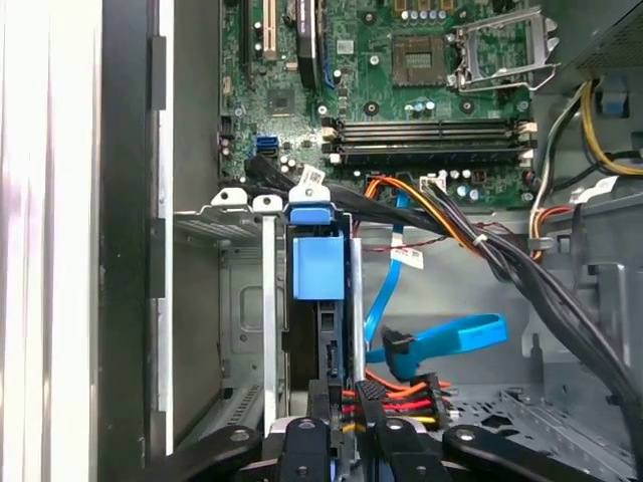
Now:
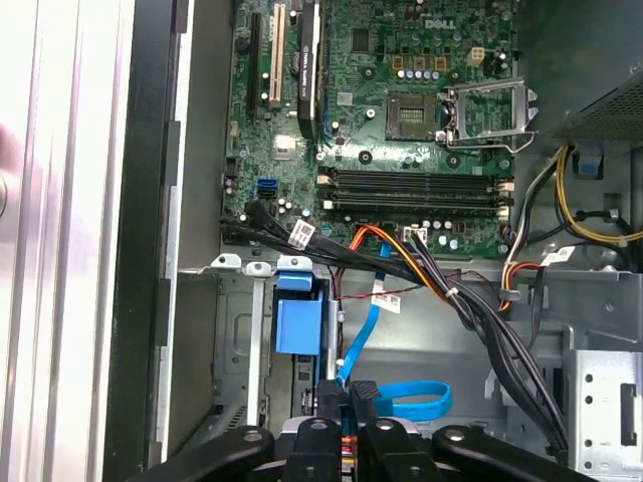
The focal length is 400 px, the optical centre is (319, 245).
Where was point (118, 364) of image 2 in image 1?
[107, 320]
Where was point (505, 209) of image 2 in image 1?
[529, 150]
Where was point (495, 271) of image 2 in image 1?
[520, 223]
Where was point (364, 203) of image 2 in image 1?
[374, 152]
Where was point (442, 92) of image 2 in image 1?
[450, 34]
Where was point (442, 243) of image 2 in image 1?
[461, 194]
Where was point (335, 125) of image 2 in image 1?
[336, 73]
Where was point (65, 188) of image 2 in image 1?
[47, 164]
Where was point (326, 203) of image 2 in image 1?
[332, 156]
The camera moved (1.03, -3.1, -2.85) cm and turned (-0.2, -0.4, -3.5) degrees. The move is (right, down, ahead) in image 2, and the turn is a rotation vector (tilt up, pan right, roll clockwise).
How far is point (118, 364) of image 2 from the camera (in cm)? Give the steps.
Match in image 1: (107, 320)
Lens distortion: small
Without the rotation = (107, 320) rotated by (0.2, 0.4, 3.5) degrees = (107, 305)
Parallax in y = 305 - 364 = -59 px
Pixels from centre = 305 - 245 = 60 px
Depth = (focal length * move down - pixels from centre * move ahead) / parallax = (400 * (-3.1) - 60 * (-2.85)) / (-59) = (-1240 - (-171)) / (-59) = -1069 / (-59) = 18.1 cm
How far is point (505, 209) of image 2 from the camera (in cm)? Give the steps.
Match in image 1: (529, 150)
Lens distortion: small
Without the rotation = (529, 150) rotated by (0.2, 0.4, 3.5) degrees = (538, 161)
Parallax in y = 161 - 209 = -48 px
Pixels from centre = 161 - 245 = -84 px
Depth = (focal length * move down - pixels from centre * move ahead) / parallax = (400 * (-3.1) - (-84) * (-2.85)) / (-48) = (-1240 - 239.4) / (-48) = -1479.4 / (-48) = 30.8 cm
